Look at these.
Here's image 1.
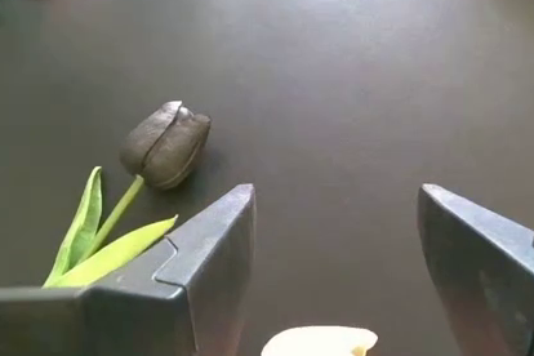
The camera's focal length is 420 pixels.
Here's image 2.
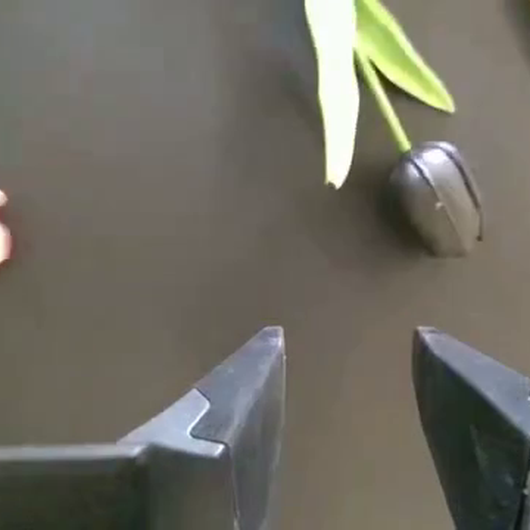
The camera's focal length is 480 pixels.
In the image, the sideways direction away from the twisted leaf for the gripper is left.
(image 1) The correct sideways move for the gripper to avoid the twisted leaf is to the right.
